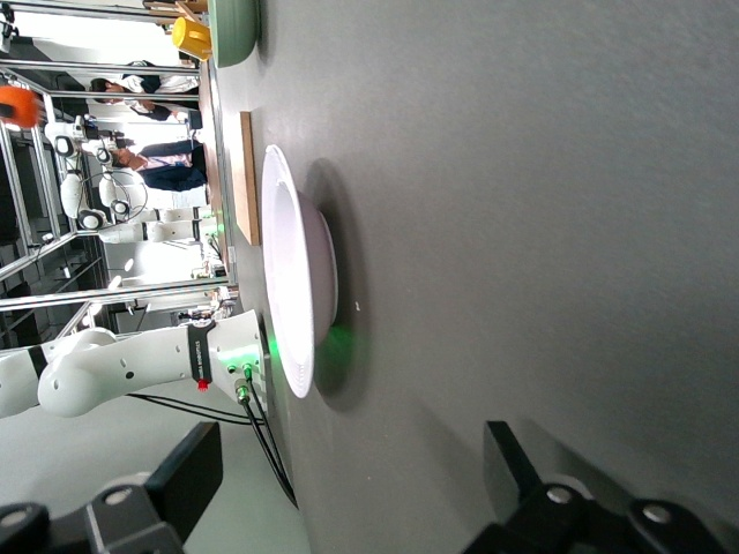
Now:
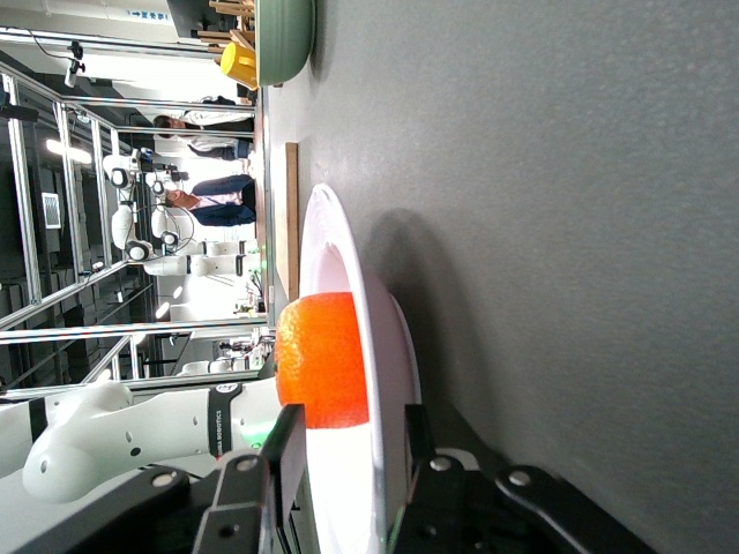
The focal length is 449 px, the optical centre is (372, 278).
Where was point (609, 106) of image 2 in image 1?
[378, 107]
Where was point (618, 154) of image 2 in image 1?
[381, 125]
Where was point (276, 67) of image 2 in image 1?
[231, 53]
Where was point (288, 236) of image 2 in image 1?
[246, 191]
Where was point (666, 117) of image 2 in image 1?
[388, 113]
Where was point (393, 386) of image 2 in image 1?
[315, 241]
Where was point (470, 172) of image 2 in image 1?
[346, 133]
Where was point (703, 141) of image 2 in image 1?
[394, 122]
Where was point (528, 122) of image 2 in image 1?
[361, 111]
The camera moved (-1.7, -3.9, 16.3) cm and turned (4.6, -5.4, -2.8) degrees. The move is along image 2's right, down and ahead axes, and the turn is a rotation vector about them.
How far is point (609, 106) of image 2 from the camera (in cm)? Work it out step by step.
Same point in image 1: (378, 107)
Lens distortion: small
Without the rotation = (378, 107) rotated by (-4.6, 5.4, 2.8) degrees = (427, 148)
Disparity in x = 427 - 609 = -182 px
Pixels from centre = 427 - 372 = 55 px
Depth = (focal length * move right - pixels from centre * move ahead) / disparity = (449 * (-1.7) - 55 * 16.3) / (-182) = (-763.3 - 896.5) / (-182) = -1659.8 / (-182) = 9.1 cm
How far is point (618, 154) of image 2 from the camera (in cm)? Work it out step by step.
Same point in image 1: (381, 125)
Lens distortion: small
Without the rotation = (381, 125) rotated by (-4.6, 5.4, 2.8) degrees = (429, 165)
Disparity in x = 429 - 618 = -189 px
Pixels from centre = 429 - 372 = 57 px
Depth = (focal length * move right - pixels from centre * move ahead) / disparity = (449 * (-1.7) - 57 * 16.3) / (-189) = (-763.3 - 929.1) / (-189) = -1692.4 / (-189) = 9.0 cm
